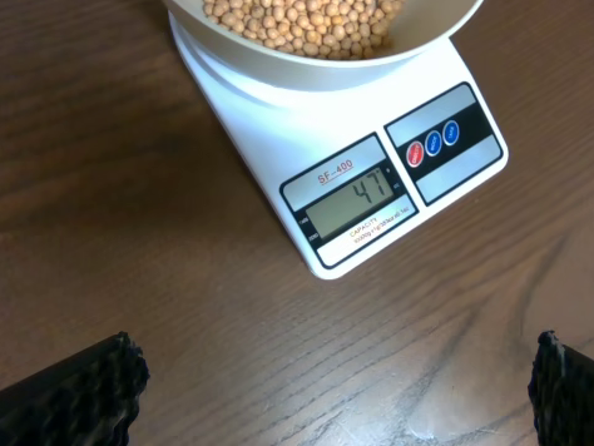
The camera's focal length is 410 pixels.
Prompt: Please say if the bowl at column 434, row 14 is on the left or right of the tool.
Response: right

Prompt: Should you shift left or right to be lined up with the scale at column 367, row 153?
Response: I'd say right.

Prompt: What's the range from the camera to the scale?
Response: 0.238 metres, roughly.

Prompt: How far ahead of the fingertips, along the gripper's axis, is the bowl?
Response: Approx. 0.139 metres.

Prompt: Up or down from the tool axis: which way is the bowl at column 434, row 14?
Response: The gripper should go up.

